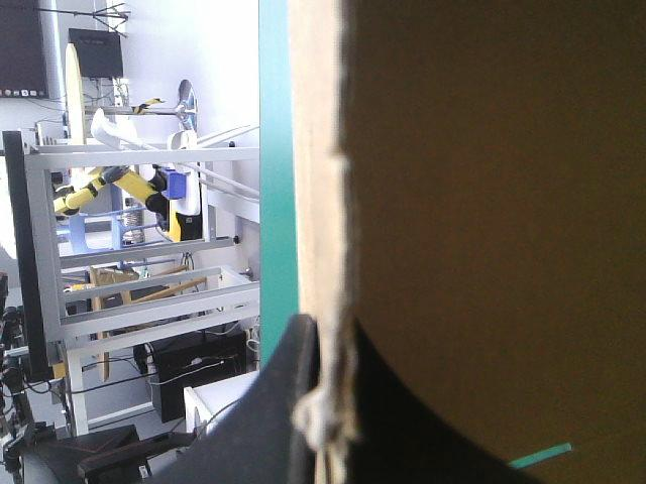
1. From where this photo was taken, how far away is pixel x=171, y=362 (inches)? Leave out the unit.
100.0
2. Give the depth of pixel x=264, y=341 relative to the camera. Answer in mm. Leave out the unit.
673
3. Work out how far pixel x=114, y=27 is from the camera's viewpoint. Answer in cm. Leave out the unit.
439.4
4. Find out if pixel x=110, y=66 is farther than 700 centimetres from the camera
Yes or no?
no
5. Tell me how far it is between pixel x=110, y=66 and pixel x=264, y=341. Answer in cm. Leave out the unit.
436.6
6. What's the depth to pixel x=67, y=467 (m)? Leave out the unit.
1.605
